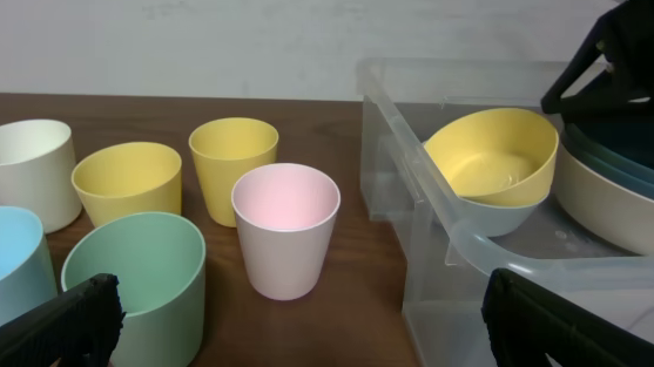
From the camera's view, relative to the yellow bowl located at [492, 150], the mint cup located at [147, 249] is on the left.
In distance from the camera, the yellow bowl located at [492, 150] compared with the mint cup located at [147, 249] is farther.
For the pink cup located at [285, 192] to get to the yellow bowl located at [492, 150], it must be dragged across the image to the right.
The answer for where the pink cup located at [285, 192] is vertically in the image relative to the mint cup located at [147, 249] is up.
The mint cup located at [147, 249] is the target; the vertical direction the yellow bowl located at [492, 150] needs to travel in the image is down.
